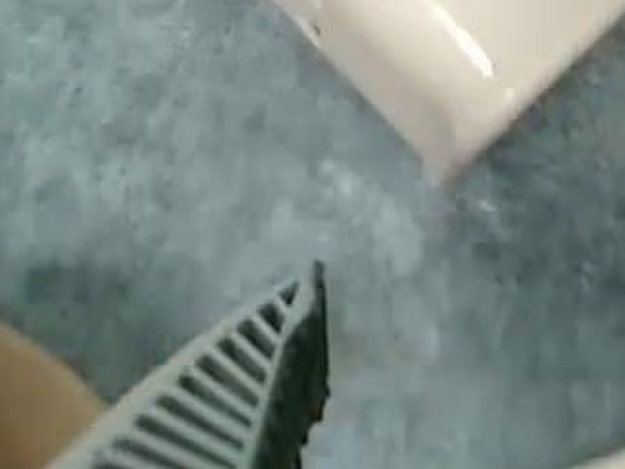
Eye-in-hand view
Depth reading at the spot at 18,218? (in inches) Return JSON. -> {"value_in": 9.1}
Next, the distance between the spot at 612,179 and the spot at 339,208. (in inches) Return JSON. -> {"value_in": 2.9}
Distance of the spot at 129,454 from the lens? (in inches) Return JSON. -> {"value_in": 3.8}
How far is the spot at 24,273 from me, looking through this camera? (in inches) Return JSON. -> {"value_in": 9.0}
